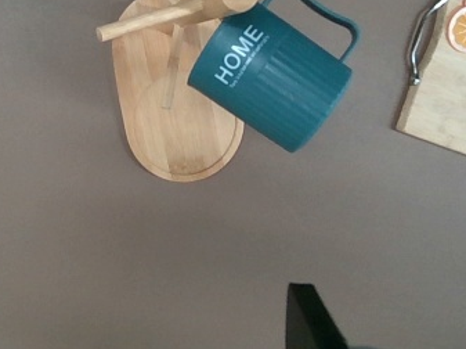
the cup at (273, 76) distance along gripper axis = 211 millimeters
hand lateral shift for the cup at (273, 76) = 86 millimeters to the right
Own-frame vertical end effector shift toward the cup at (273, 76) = Up
